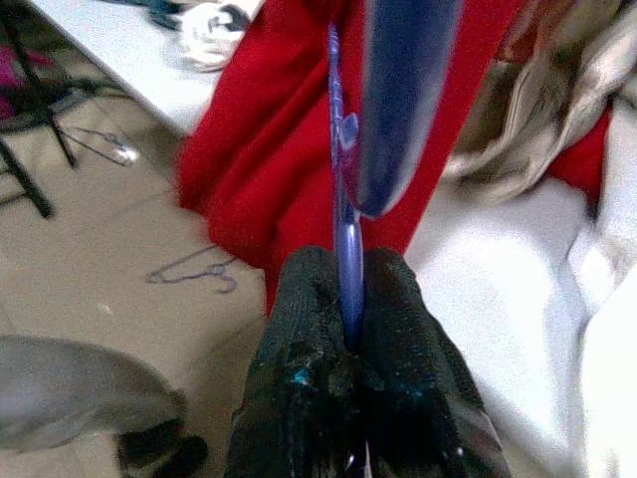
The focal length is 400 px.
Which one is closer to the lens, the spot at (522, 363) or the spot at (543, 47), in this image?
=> spot at (522, 363)
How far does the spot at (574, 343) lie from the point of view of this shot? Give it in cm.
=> 23.8
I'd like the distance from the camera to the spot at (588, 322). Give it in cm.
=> 23.4
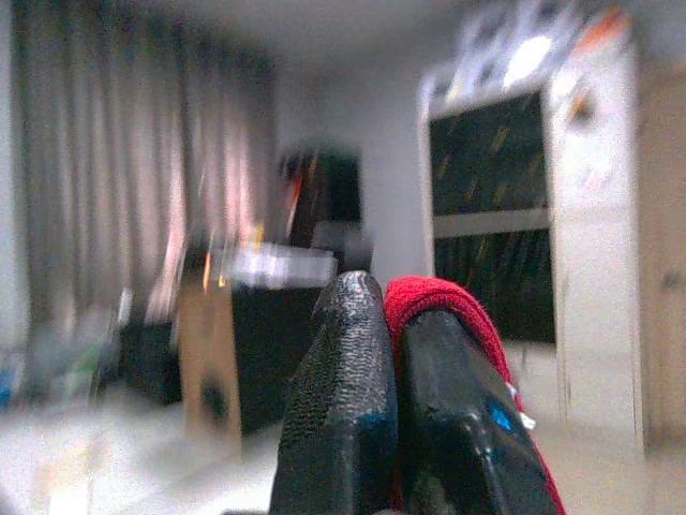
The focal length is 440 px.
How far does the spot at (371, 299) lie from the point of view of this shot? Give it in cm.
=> 7.5
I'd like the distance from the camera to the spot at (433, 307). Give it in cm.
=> 7.6
